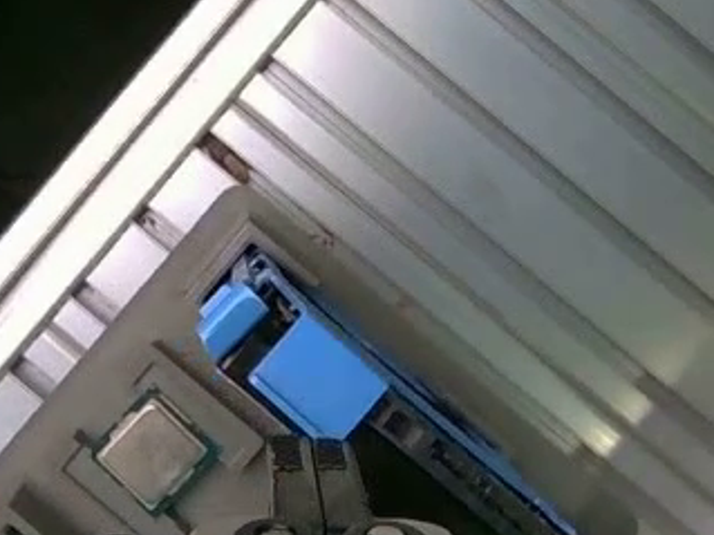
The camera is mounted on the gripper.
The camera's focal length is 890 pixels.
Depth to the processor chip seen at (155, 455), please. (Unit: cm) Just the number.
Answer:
33.8
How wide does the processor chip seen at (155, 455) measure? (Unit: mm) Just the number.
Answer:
35
